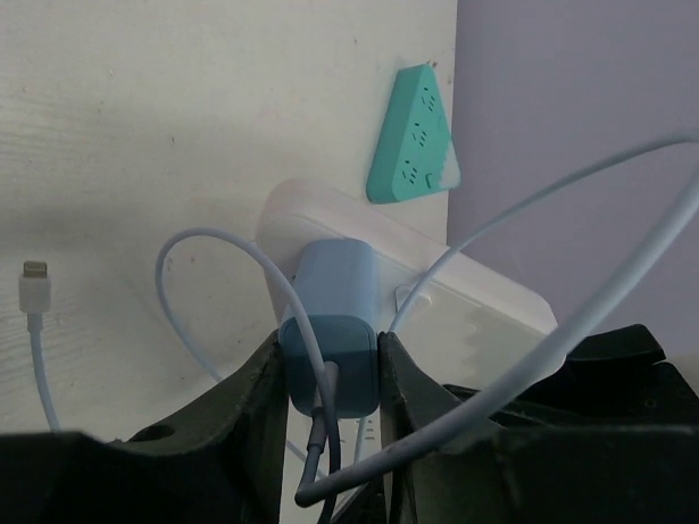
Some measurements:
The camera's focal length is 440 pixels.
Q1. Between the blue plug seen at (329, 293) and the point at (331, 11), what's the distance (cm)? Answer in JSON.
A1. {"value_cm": 29.4}

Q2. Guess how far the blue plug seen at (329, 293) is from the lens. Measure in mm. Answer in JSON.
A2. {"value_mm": 131}

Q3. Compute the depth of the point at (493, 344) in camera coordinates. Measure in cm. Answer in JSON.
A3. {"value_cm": 17.5}

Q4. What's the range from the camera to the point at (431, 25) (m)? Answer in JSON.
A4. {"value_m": 0.512}

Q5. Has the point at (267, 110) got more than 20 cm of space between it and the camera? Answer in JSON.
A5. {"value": true}

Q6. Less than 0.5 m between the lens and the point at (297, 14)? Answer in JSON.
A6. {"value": true}

